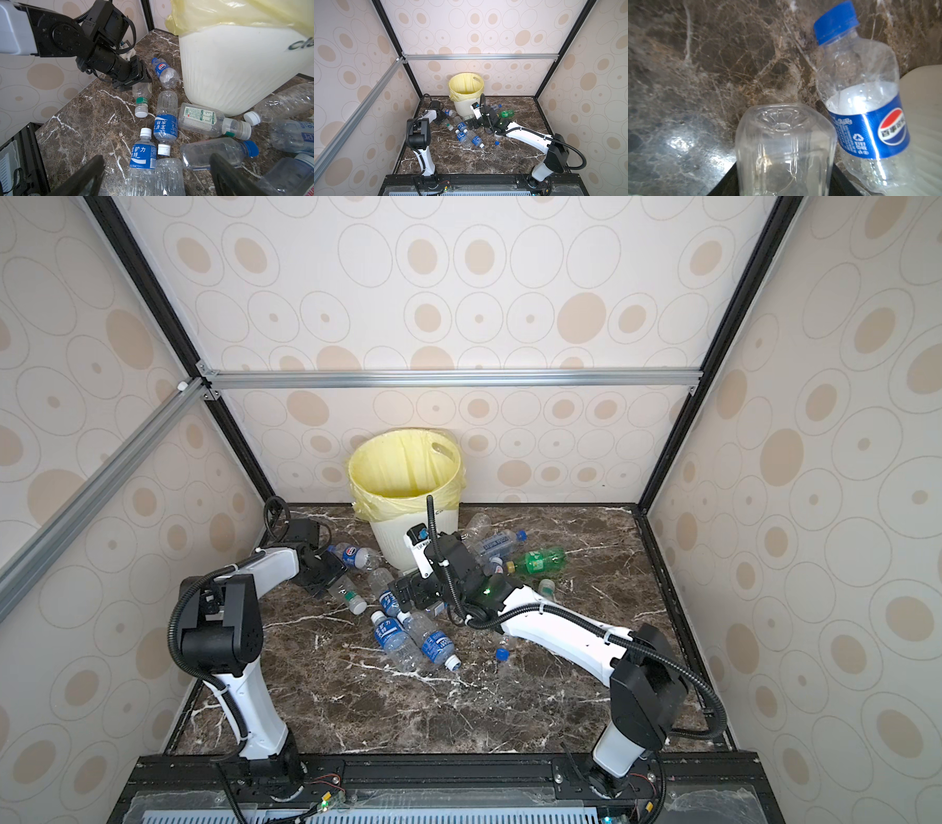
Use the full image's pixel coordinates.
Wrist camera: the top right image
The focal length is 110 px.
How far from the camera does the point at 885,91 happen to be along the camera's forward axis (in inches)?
3.02

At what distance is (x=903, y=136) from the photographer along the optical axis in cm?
8.4

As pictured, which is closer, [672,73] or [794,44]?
[672,73]

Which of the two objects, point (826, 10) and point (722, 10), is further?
point (826, 10)

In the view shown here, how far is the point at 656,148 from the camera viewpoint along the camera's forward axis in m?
0.084

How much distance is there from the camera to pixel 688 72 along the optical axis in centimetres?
8.1

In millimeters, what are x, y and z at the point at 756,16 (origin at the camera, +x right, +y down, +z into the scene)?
(-22, -62, 89)

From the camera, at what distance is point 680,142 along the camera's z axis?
8.8 cm

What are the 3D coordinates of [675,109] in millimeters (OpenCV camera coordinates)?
(-82, 8, 83)

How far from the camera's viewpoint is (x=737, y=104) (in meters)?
0.097

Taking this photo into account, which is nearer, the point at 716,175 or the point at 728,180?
the point at 728,180

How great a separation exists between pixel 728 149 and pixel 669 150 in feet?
0.138

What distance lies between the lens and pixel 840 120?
94 mm

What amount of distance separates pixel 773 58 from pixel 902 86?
182 mm

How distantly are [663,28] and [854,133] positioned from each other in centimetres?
15.4

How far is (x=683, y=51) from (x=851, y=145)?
0.489 ft

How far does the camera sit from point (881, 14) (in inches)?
5.11
